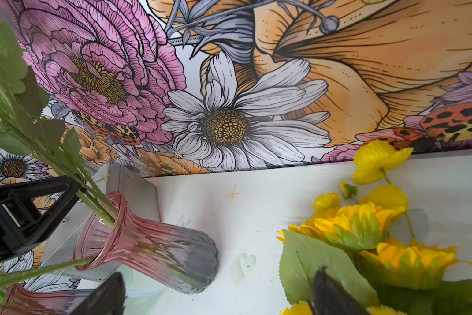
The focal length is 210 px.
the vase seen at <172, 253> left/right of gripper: left
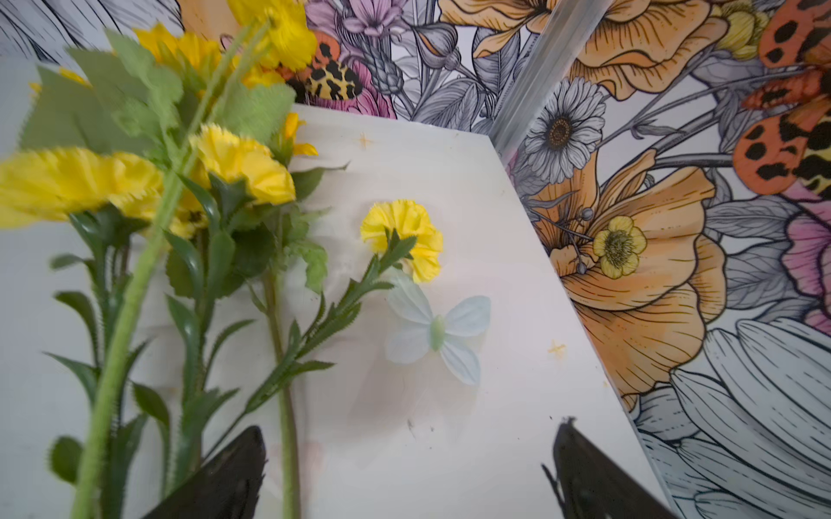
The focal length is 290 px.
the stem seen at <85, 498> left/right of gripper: left
